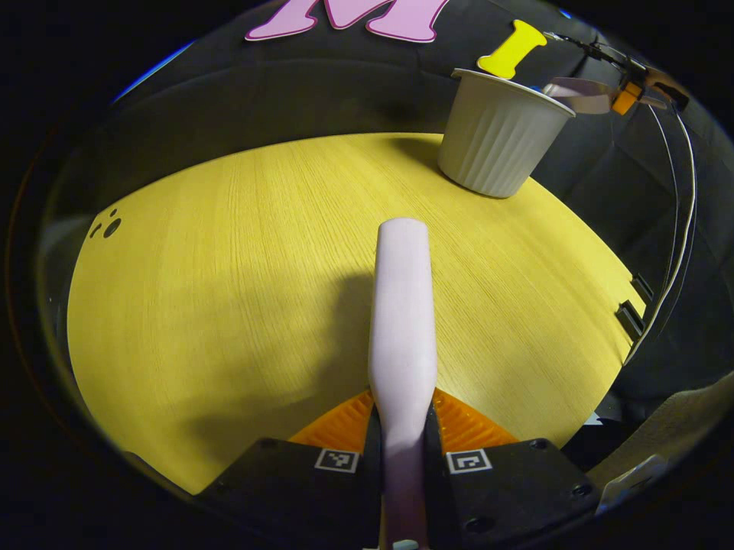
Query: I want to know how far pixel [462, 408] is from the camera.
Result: Its depth is about 104 millimeters.
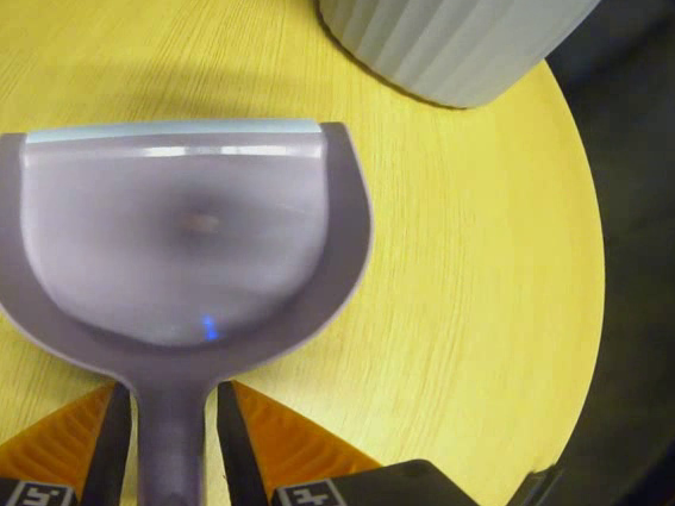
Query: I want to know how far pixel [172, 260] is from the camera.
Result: Its depth is about 156 millimeters.
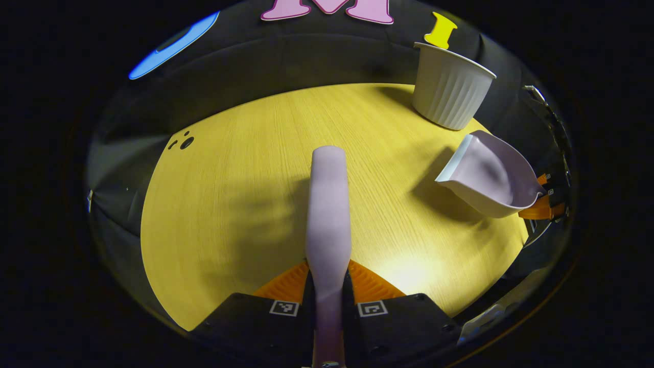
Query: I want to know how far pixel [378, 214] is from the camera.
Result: Its depth is about 195 millimeters.
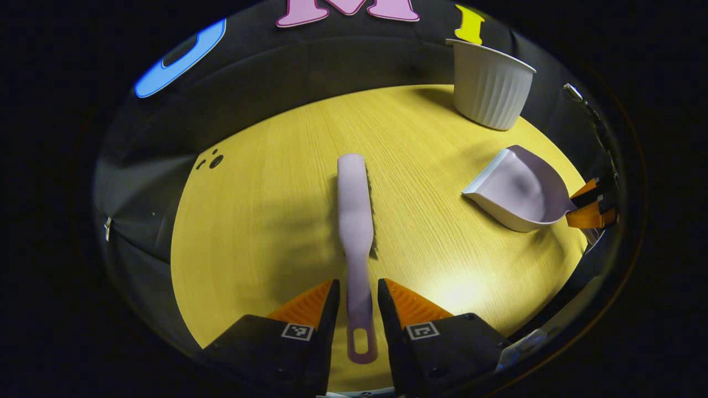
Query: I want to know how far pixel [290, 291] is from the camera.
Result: Its depth is about 174 millimeters.
